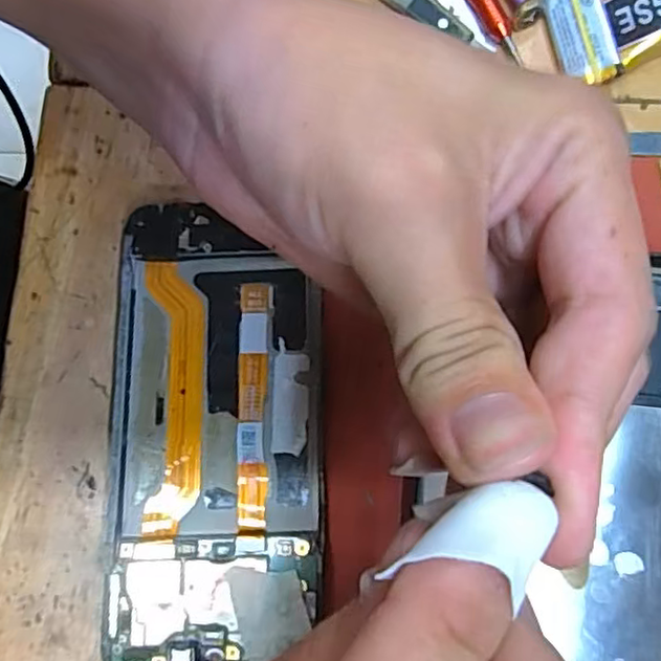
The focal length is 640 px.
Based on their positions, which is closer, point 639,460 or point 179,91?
point 179,91

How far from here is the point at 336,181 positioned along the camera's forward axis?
111 mm

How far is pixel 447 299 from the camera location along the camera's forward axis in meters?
0.113

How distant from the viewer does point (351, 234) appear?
4.50 inches

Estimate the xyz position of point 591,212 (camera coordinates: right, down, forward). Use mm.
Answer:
(51, -23, 119)

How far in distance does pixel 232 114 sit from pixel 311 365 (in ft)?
0.392

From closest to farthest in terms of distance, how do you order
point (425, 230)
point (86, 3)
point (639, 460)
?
point (425, 230) → point (86, 3) → point (639, 460)

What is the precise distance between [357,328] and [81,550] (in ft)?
0.413

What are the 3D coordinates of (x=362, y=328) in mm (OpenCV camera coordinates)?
(12, -1, 227)

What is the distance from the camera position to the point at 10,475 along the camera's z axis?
25.4cm

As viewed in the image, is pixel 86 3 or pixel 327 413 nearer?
pixel 86 3

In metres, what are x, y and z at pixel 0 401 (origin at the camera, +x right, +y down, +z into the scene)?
(-0.120, 0.025, 0.257)

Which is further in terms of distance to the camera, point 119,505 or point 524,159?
point 119,505

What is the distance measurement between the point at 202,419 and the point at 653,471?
0.155 m

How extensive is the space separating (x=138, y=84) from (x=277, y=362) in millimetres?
104

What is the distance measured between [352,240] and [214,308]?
0.135 meters

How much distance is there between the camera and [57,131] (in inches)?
10.60

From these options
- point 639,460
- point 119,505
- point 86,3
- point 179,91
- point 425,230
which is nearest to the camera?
point 425,230

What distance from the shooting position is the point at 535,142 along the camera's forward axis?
0.402 feet

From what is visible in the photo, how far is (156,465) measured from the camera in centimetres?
23.7

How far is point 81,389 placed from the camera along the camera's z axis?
0.835ft

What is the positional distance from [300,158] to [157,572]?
6.57 inches

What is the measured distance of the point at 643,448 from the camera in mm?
209
